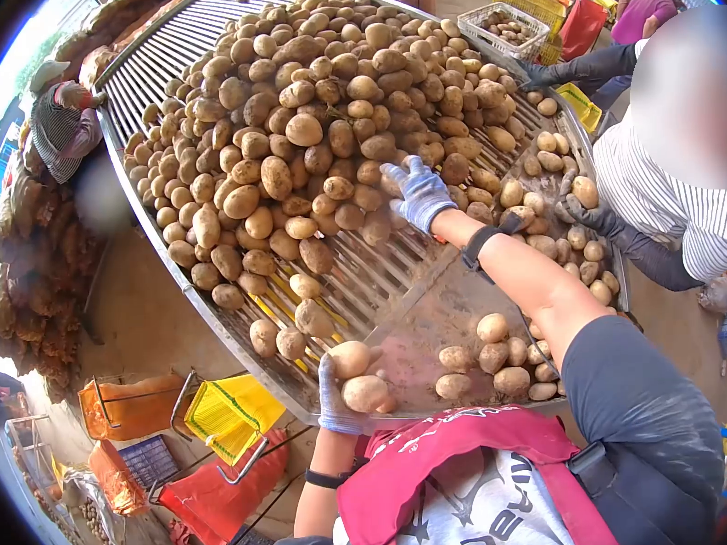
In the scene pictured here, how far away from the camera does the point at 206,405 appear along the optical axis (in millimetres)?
701

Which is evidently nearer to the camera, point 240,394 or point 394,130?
point 394,130

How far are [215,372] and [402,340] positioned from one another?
4.374 ft

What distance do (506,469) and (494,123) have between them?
67.8 cm

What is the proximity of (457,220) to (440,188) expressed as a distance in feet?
0.270

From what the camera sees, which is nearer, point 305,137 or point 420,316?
point 305,137

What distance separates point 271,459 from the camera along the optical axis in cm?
110.3

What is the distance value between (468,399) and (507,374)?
0.098 meters

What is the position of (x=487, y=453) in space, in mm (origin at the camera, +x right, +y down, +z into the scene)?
(107, 161, 193)

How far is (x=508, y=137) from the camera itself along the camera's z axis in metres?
0.527

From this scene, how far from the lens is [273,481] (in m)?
1.086

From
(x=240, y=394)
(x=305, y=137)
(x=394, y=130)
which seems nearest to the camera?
(x=305, y=137)

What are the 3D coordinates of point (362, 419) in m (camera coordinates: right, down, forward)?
(-0.004, 0.217, 0.376)

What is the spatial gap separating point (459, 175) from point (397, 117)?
0.169 meters

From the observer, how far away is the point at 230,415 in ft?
2.442

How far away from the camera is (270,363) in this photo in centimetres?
54.3

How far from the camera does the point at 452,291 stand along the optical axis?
1.763 ft

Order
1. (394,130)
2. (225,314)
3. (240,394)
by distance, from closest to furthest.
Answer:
(394,130) < (225,314) < (240,394)

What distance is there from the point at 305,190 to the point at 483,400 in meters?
0.562

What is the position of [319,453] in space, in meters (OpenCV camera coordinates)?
(-0.068, 0.266, 0.349)

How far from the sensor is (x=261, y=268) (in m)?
0.521

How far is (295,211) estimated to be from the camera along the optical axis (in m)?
0.508
